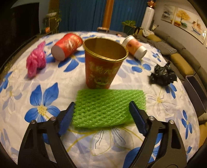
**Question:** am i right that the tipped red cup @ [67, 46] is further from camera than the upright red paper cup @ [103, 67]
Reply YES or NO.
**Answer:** YES.

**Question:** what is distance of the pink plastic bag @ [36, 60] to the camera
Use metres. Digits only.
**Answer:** 0.13

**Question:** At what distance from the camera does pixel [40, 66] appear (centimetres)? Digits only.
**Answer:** 16

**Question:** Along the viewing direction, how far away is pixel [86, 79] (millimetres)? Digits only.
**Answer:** 145

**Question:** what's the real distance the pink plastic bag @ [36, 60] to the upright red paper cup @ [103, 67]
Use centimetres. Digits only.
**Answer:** 17

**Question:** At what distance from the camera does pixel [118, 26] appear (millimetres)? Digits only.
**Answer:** 2473

